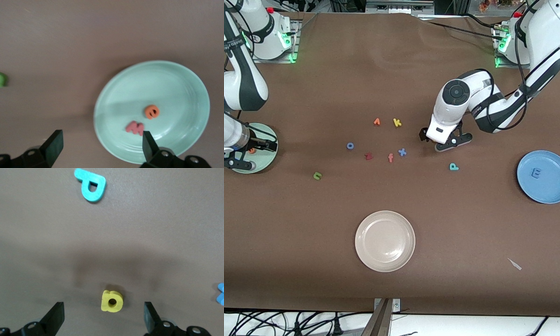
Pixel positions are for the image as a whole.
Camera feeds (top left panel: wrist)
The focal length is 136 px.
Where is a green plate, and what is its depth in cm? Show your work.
Location: (115, 105)
Endpoints: (93, 124), (209, 98)
Span in pixels = sqrt((209 - 93)**2 + (124 - 98)**2) = 119 px
Physical span ~ 20.0 cm
Depth = focal length * physical span / span in pixels = 136 * 20.0 / 119 = 22.9 cm
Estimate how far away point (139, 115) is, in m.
0.252
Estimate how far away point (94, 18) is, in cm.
20.5
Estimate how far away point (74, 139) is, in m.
0.264
